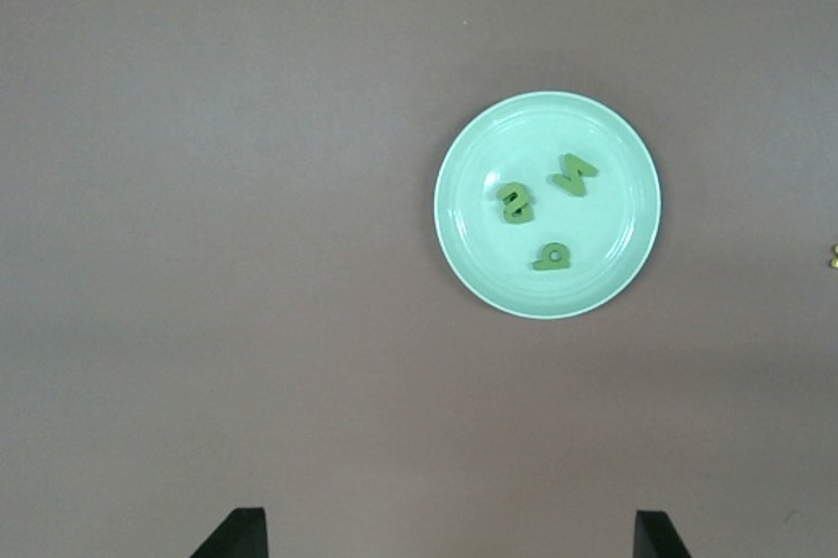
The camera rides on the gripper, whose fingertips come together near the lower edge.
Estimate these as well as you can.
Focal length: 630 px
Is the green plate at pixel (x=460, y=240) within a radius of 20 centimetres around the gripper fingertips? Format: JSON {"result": false}
